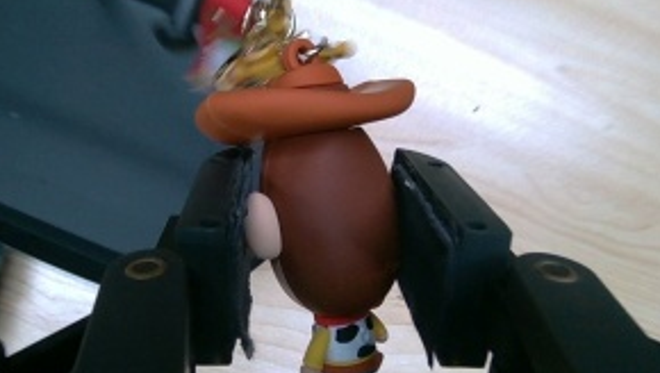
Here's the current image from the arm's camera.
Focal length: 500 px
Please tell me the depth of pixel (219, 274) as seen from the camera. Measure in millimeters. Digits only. 74
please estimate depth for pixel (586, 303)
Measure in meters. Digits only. 0.068
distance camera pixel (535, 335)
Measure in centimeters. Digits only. 6.6
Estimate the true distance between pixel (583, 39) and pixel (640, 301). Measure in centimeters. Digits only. 15.0
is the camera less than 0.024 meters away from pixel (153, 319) no
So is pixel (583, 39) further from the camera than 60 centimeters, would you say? no
